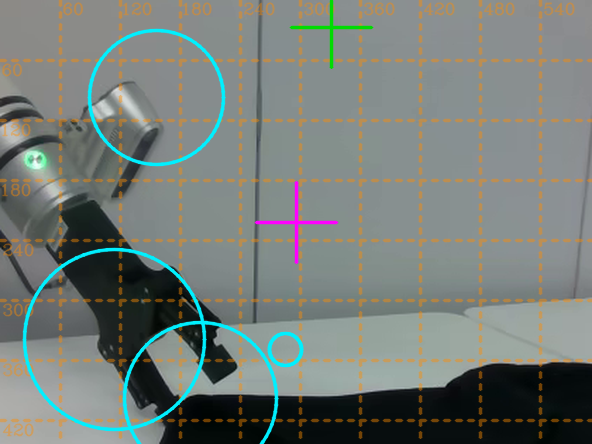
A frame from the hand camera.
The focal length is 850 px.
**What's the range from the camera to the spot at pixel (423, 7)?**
90.9 centimeters

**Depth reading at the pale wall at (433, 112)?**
93.2 centimeters

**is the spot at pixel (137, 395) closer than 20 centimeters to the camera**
nope

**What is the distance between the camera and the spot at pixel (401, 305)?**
96.0 centimeters

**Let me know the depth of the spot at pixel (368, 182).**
92.5 centimeters

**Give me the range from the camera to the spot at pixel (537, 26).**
94.8 centimeters

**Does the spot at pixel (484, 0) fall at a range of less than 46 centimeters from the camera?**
nope

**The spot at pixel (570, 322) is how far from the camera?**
87.5 centimeters

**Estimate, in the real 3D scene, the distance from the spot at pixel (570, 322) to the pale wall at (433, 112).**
26.5 centimeters

